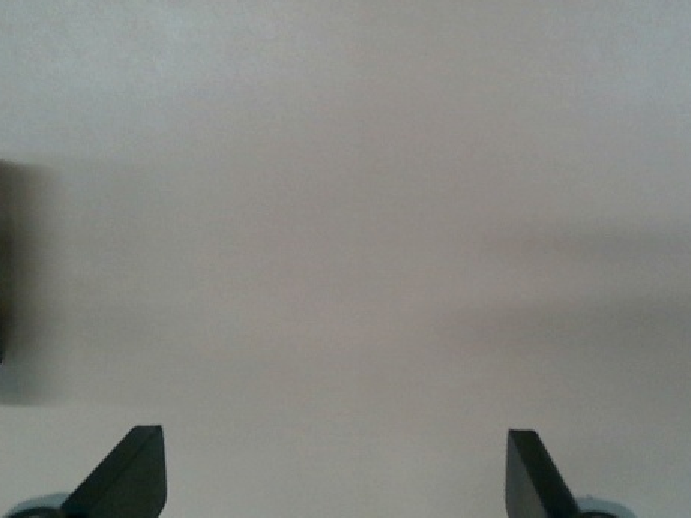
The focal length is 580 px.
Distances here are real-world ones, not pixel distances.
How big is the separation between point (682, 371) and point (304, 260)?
1.272 ft

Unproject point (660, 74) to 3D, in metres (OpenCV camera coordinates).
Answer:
(0.280, -0.165, 0.492)

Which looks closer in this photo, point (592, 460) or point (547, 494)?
point (547, 494)

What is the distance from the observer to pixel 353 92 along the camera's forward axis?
51.8 centimetres

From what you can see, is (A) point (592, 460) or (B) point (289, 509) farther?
(B) point (289, 509)

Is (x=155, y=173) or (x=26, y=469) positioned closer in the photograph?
(x=155, y=173)

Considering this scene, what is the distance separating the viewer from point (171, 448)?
619 mm

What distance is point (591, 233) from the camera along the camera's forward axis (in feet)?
1.743

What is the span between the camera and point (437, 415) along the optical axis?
587mm

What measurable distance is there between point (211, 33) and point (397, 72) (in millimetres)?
170

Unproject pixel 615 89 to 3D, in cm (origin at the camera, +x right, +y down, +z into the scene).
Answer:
(24.1, -15.2, 49.9)

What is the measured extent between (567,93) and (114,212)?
434 mm

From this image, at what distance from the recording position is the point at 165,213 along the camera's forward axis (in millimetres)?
560

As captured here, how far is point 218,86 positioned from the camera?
1.730ft

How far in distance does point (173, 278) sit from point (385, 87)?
0.893 ft

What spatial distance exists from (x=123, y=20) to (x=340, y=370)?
38.2 centimetres

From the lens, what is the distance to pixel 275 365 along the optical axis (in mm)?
588

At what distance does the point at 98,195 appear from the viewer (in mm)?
561

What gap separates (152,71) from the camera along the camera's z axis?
52.9 cm

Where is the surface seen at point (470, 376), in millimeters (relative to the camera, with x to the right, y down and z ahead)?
(124, 116, 574)

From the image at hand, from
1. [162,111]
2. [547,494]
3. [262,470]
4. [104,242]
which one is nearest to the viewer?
[547,494]

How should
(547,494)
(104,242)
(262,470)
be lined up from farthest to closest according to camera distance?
(262,470) > (104,242) > (547,494)

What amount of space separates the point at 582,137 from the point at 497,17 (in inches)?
5.18
